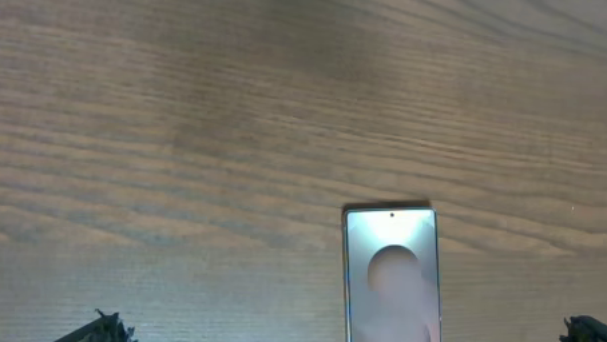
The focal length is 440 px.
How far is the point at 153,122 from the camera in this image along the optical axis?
1.018 feet

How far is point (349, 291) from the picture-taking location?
32.0 cm

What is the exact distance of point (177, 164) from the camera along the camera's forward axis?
12.22 inches

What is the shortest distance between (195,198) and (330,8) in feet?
0.597

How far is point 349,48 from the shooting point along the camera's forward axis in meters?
0.351

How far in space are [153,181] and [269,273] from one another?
10.3 cm

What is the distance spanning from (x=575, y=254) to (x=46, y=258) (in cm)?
42.6

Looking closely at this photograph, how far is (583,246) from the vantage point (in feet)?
1.254

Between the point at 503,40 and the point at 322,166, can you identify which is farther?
the point at 503,40

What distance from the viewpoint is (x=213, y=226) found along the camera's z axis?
31.1cm

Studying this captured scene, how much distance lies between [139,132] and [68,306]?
121 mm

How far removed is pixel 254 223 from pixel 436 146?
16.3cm

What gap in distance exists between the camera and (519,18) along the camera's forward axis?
1.294 ft

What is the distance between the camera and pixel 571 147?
39.2cm

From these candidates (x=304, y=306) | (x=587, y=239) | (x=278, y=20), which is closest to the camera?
(x=304, y=306)

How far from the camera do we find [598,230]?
0.388 m

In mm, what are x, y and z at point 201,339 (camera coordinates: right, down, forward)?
(-70, 116, 299)

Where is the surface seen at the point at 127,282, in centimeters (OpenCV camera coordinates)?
(-11.6, 7.4, 29.4)

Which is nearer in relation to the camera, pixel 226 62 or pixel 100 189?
pixel 100 189

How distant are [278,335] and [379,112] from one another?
18.8cm

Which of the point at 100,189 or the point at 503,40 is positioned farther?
the point at 503,40

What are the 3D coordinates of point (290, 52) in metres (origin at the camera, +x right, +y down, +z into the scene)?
(-0.009, -0.090, 0.339)

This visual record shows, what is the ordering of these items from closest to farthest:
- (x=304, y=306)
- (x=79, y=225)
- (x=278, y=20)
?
1. (x=79, y=225)
2. (x=304, y=306)
3. (x=278, y=20)
